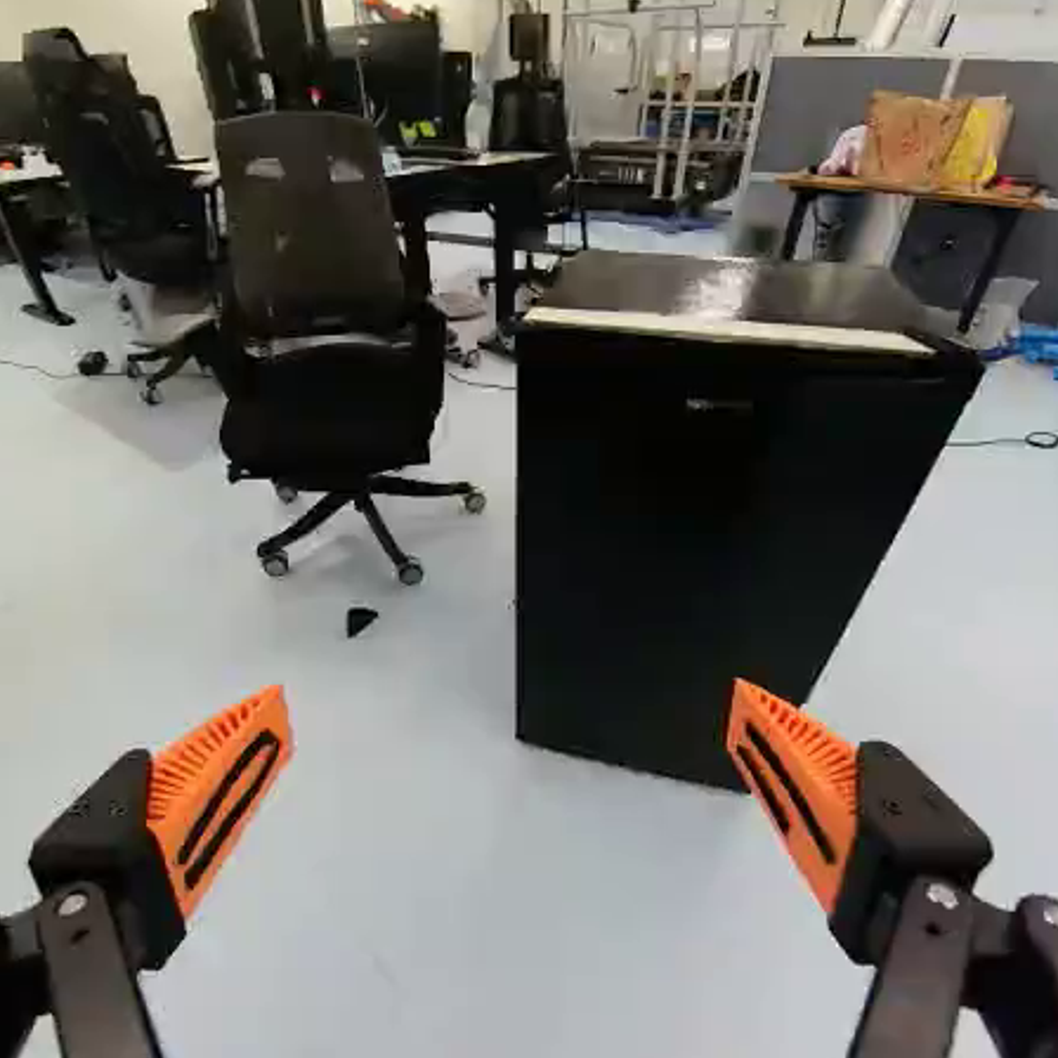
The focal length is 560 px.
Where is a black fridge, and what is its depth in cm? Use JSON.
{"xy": [712, 539], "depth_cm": 70.7}
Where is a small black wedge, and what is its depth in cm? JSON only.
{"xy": [362, 624], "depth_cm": 135.3}
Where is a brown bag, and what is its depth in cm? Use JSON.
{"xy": [900, 135], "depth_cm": 217.5}
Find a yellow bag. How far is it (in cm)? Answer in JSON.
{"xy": [978, 140], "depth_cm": 215.5}
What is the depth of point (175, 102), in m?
4.920
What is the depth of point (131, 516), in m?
1.725
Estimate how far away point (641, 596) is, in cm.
79.3
